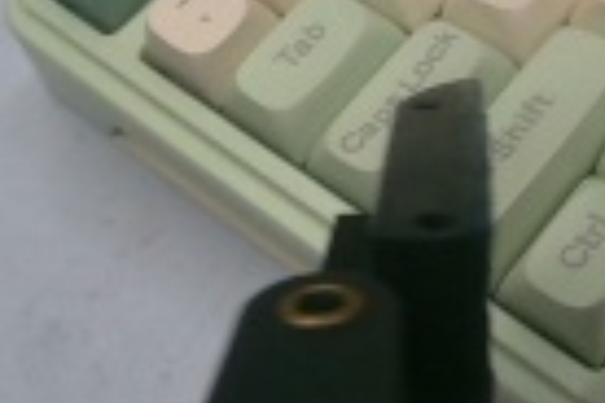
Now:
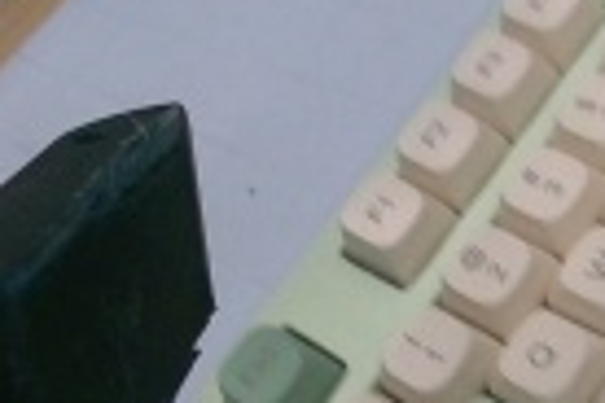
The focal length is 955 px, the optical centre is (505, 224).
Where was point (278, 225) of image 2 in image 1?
out of view
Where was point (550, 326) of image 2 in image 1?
out of view
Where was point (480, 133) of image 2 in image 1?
out of view
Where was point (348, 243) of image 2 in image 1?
out of view
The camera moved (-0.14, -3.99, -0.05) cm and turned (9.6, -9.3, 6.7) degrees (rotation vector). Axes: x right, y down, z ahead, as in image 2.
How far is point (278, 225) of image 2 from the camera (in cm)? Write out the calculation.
Match in image 1: out of view, so can't triangulate
Depth by eye ~ 25.4 cm
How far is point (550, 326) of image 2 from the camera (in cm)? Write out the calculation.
Match in image 1: out of view, so can't triangulate
Depth by eye ~ 16.3 cm
